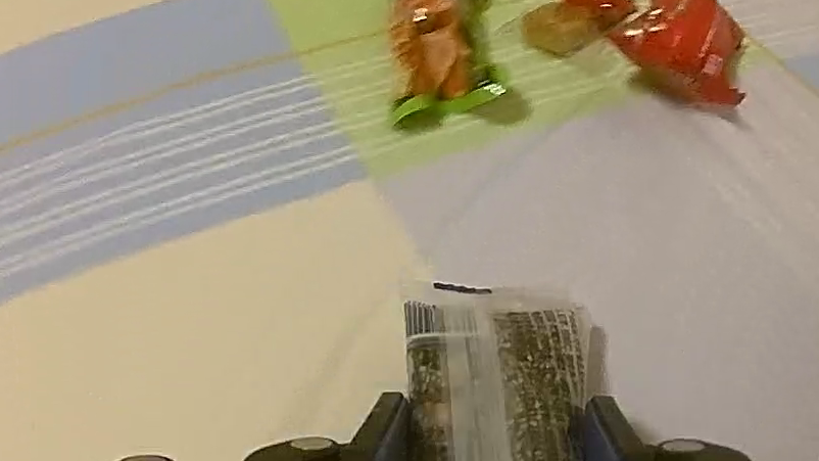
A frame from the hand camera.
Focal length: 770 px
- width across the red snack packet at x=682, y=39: 4.6 centimetres
